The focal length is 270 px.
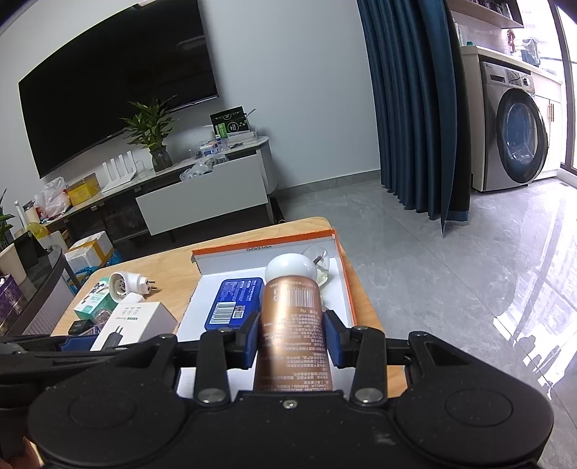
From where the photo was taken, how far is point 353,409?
0.05 metres

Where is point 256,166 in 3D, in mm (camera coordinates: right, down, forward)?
(-144, -381, 1129)

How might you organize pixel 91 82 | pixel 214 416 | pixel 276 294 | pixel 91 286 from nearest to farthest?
1. pixel 214 416
2. pixel 276 294
3. pixel 91 286
4. pixel 91 82

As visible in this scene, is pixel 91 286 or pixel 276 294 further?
pixel 91 286

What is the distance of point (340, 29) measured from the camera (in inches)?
45.35

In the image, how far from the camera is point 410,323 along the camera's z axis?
0.73 m

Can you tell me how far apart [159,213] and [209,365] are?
1252mm

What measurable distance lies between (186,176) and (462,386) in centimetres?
125.3

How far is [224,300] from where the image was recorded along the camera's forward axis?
312 millimetres

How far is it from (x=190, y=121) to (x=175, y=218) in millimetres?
647

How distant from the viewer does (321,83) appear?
1338mm

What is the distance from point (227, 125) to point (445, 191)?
1159 mm

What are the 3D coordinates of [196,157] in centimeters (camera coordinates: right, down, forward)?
(-48.1, -49.4, 126.2)

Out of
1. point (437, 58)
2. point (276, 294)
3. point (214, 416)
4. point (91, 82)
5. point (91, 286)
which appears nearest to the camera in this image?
point (214, 416)

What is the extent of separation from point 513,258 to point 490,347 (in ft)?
1.65

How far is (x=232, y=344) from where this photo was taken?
9.6cm

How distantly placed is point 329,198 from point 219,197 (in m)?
0.71

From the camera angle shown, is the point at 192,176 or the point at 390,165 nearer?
the point at 192,176

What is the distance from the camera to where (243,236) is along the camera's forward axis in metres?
0.53

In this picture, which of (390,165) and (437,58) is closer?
(437,58)

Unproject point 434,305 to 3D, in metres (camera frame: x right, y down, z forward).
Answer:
(0.462, 0.166, 0.763)

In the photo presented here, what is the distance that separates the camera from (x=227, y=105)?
1360 millimetres

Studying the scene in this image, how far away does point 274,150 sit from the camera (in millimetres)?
1548
